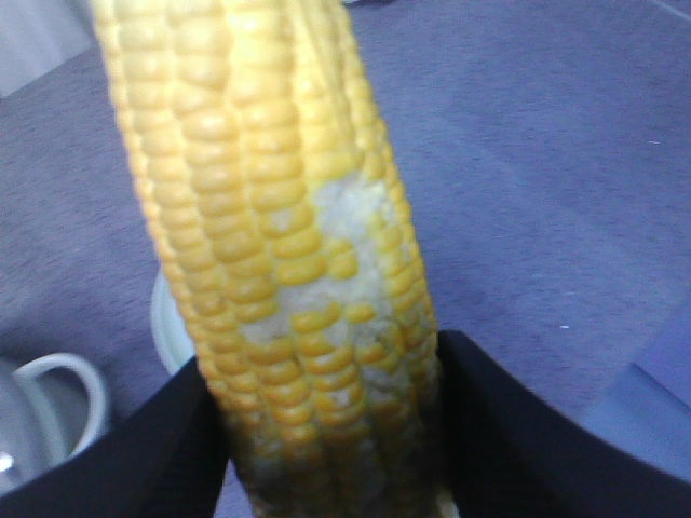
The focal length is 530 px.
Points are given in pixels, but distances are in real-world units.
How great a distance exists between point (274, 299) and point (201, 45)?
0.131ft

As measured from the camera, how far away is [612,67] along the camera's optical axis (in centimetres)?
56.0

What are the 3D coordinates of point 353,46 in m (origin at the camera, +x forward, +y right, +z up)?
(0.090, 0.003, 0.032)

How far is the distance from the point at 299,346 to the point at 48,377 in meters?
0.31

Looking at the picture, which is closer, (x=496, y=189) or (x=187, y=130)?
(x=187, y=130)

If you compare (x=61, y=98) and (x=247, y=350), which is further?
(x=61, y=98)

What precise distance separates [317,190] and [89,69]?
0.63 meters

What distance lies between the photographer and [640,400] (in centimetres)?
115.2

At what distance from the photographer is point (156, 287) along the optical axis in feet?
1.47

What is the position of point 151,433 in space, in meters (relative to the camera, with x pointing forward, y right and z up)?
(0.082, -0.027, -0.030)

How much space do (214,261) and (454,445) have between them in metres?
0.06

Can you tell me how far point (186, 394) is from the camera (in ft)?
0.31

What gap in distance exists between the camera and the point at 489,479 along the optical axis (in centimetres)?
8.5

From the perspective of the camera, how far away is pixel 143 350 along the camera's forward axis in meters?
0.45

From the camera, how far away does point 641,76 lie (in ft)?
1.81

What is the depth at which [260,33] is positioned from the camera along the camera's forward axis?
0.08m

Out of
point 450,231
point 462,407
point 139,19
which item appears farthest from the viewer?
point 450,231

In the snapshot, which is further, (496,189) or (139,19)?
(496,189)

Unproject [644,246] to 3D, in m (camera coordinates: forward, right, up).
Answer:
(0.464, 0.268, -0.008)

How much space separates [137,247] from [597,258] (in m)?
0.41

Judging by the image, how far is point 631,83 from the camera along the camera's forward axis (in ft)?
1.80

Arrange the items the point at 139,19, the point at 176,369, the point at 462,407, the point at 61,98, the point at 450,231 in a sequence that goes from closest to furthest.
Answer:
1. the point at 139,19
2. the point at 462,407
3. the point at 176,369
4. the point at 450,231
5. the point at 61,98

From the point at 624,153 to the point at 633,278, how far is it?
13.0 cm
